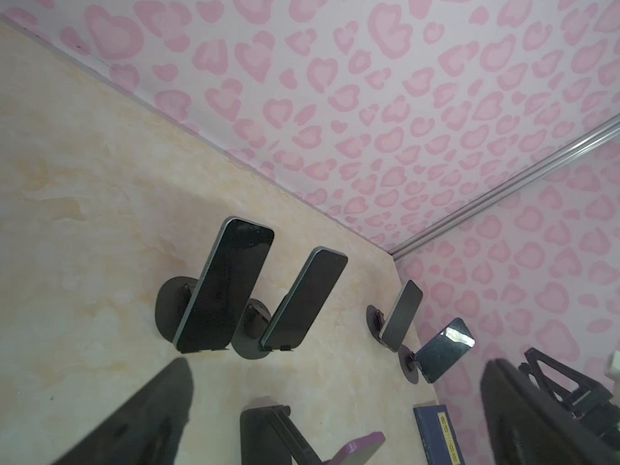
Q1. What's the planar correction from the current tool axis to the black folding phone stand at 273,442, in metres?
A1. Left by 0.076 m; down by 0.335 m

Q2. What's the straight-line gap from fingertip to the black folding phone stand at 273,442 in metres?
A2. Approx. 0.378 m

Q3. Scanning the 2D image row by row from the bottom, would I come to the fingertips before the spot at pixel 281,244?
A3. Yes

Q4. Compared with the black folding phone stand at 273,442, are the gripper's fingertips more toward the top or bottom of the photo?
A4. Top

